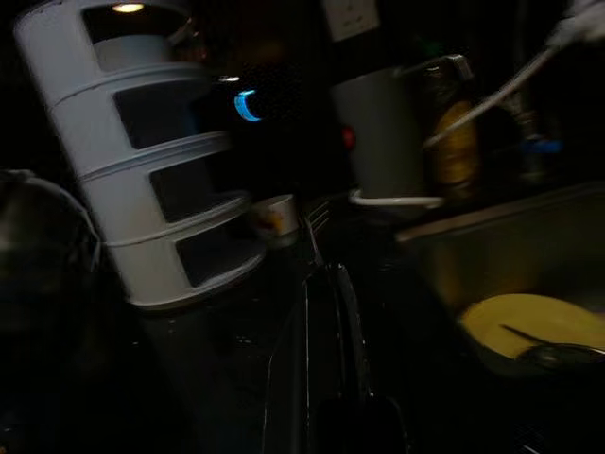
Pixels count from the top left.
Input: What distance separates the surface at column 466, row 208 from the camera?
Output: approx. 599 millimeters
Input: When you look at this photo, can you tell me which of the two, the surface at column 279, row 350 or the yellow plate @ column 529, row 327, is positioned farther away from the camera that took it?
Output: the yellow plate @ column 529, row 327
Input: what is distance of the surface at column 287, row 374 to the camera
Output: approx. 70 millimeters
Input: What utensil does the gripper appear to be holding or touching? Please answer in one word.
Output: Fork
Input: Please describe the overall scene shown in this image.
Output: The image shows a dimly lit counter with a pale, four-level stacked organizer on the left and a cup standing near it. On the right is a basin containing a yellow dish and a dark utensil, with a grey cylindrical object and a bottle behind. Dark gripper parts extend up from the bottom of the view.
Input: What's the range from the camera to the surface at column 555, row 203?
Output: approx. 565 millimeters
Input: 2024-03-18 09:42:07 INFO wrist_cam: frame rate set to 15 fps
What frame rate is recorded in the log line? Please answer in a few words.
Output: 15 fps
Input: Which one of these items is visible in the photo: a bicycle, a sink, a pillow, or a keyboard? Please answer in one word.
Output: Sink
